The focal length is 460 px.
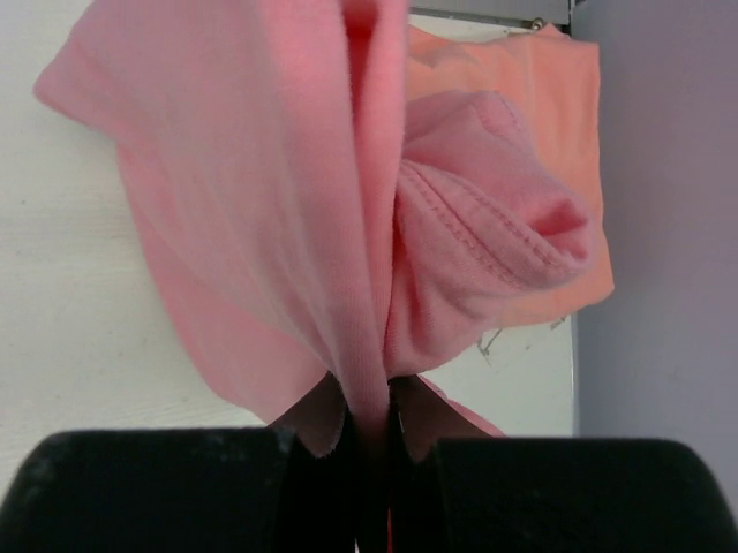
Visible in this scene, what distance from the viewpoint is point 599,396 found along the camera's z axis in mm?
441

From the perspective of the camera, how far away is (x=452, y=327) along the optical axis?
0.338 ft

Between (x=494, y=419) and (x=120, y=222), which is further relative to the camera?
(x=494, y=419)

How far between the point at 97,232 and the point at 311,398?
0.765ft

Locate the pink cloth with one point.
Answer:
(254, 207)

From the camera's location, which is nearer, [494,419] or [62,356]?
[62,356]

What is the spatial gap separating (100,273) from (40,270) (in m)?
0.030

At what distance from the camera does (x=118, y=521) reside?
29 millimetres

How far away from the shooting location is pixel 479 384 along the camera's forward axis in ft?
1.258

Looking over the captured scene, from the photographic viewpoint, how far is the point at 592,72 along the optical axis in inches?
13.82

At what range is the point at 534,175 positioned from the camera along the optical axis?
105mm

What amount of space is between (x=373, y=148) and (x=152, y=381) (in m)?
0.256

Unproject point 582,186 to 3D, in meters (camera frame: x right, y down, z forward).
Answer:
(0.166, -0.079, 0.365)

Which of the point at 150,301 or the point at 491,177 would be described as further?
the point at 150,301

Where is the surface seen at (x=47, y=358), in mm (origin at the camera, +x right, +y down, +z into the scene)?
(-193, 44, 261)

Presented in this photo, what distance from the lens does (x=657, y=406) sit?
388 mm

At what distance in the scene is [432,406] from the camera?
0.092m

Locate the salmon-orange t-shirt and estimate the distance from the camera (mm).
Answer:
(542, 104), 346 mm

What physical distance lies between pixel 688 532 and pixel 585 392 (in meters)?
0.474
